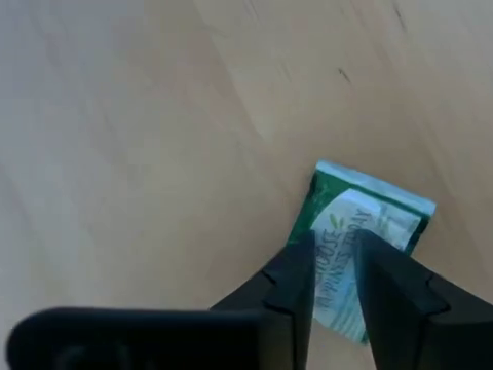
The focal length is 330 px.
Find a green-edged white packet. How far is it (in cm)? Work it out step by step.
Position in the image: (351, 204)
Opposite edges: (319, 322), (378, 180)
Size in pixels = sqrt((378 - 319)^2 + (322 - 180)^2) = 154 px
Physical size: about 4.9 cm
Distance from the camera = focal length * physical size / size in pixels = 330 * 4.9 / 154 = 10.5 cm
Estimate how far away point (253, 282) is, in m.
0.070
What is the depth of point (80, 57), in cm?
11.6
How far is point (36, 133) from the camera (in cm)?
11.9
